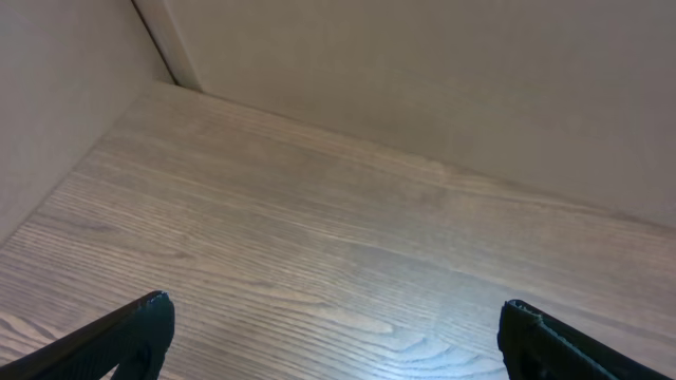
Prompt: Please report the distance between the lens and point (448, 272). (in inches)
Response: about 16.8 inches

Prompt: Please report the distance between the lens and point (124, 352). (in inches)
Response: about 3.0 inches

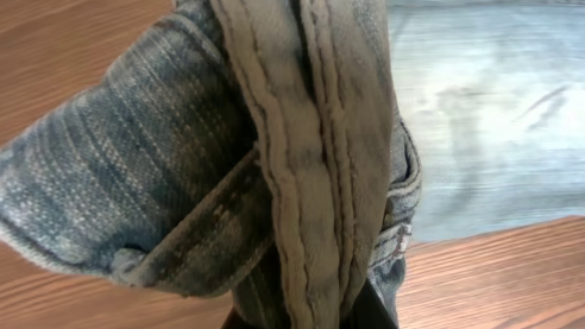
Prompt: Please report the distance between the lens and point (554, 25). (in inches)
Response: about 11.2 inches

Prompt: Please report the distance between the lens and point (428, 17). (in inches)
Response: about 11.6 inches

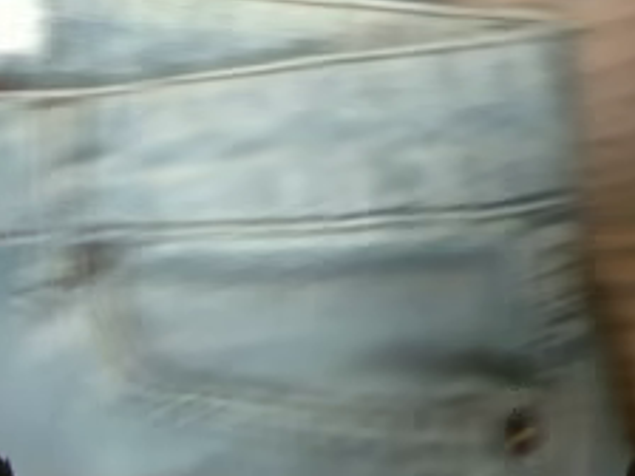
Prompt: Please report the distance between the lens and point (545, 449). (in inches)
Response: about 9.2 inches

Prompt: Please report the distance between the lens and point (267, 89). (in inches)
Response: about 8.8 inches

